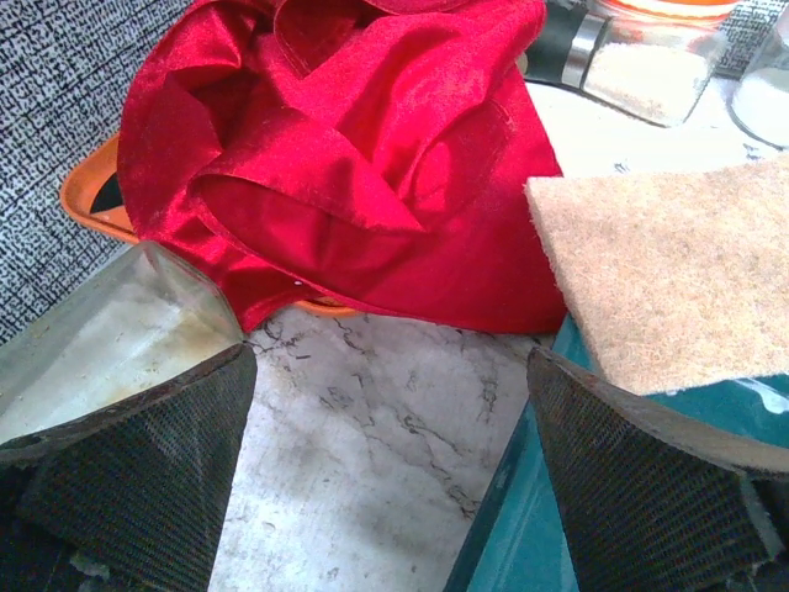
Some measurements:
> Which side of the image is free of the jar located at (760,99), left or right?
Left
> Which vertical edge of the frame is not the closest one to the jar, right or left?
Left
